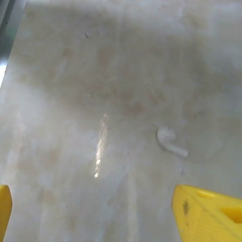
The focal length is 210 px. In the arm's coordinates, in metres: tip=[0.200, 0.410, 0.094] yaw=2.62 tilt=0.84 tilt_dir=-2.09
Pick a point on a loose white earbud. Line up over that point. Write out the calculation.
Loose white earbud: at (170, 142)
Spot straight below the gripper: (92, 198)
Error right in the picture: about 0.069 m
Error up in the picture: about 0.045 m
Picture right, in the arm's axes = (cos(yaw), sin(yaw)) = (cos(2.62), sin(2.62)) = (-0.867, 0.498)
Picture up, in the arm's axes = (-sin(yaw), cos(yaw)) = (-0.498, -0.867)
Move = error right * picture right + error up * picture up = 0.069 * (-0.867, 0.498) + 0.045 * (-0.498, -0.867) = (-0.082, -0.005) m
New position = tip + move = (0.200, 0.410) + (-0.082, -0.005) = (0.118, 0.405) m
Distance to move = sqrt((-0.082)^2 + (-0.005)^2) = 0.082 m
Already lined up (within 0.02 m)? 0.082 >= 0.02, so no
